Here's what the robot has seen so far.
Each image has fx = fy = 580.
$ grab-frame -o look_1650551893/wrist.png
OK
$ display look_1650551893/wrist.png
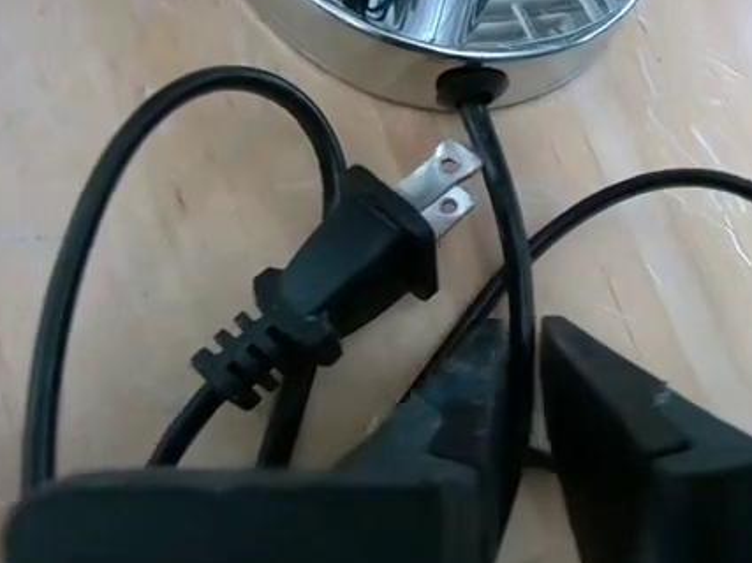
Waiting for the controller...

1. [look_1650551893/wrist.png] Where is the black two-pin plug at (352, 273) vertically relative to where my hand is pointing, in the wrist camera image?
Shift 2.4 cm up to line up.
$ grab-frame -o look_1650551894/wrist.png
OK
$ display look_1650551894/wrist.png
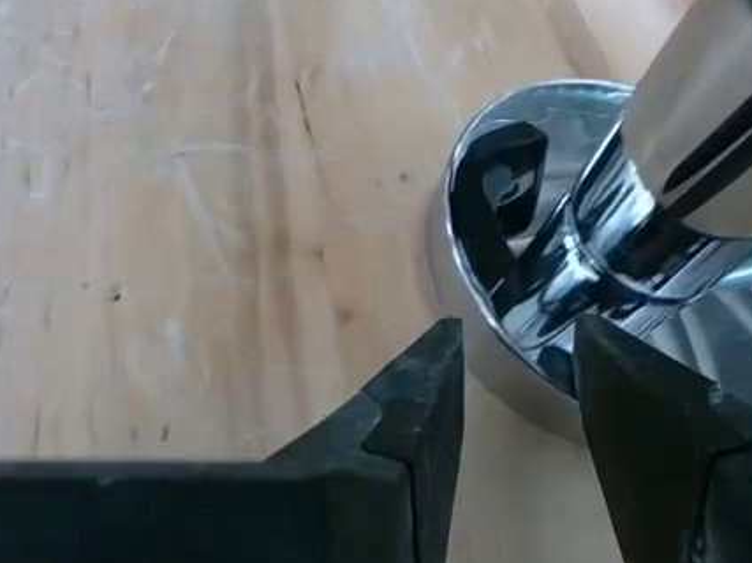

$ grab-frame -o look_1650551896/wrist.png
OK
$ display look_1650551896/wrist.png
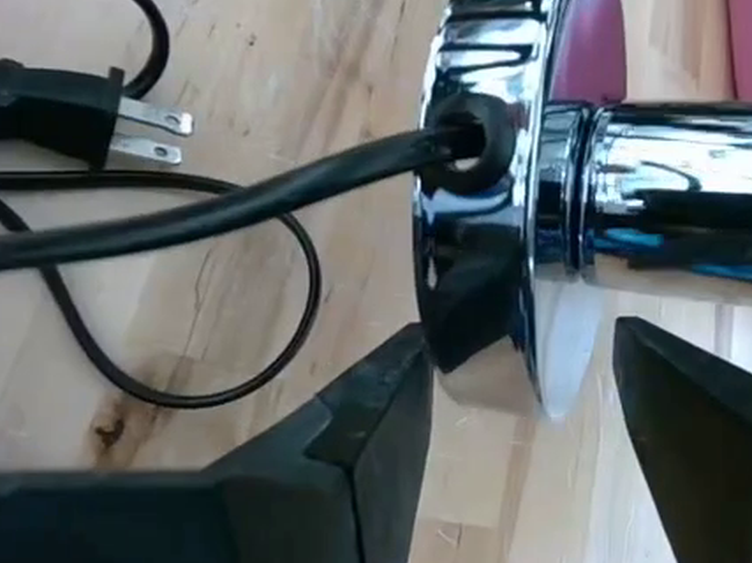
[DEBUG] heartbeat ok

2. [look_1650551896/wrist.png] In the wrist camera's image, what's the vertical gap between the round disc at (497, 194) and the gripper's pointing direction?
It's 3.4 cm up.
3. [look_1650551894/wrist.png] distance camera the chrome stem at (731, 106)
It's 7.9 cm away.
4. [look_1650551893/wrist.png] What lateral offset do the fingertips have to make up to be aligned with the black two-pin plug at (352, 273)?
Close to 2.6 cm left.
